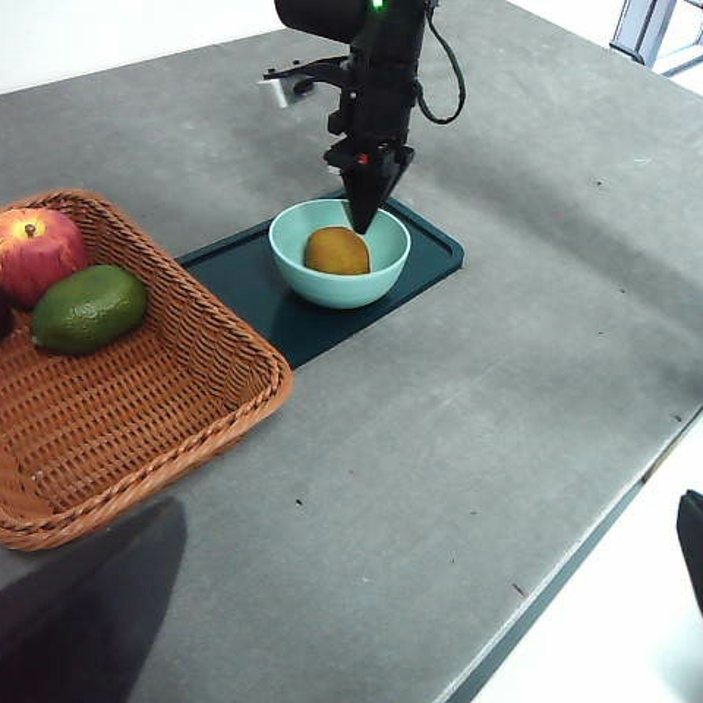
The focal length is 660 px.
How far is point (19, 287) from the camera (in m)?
0.49
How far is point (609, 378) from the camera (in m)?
0.58
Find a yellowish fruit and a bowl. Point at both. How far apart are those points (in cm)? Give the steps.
Yellowish fruit: at (336, 249), depth ≈ 57.1 cm
Bowl: at (296, 240), depth ≈ 60.0 cm
Gap across the image ≈ 4.2 cm
Depth gap = 60.0 - 57.1 = 2.9 cm
Straight-line distance = sqrt(gap across the image^2 + depth gap^2) = sqrt(4.2^2 + 2.9^2) = 5.1 cm
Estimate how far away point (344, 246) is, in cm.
57.7
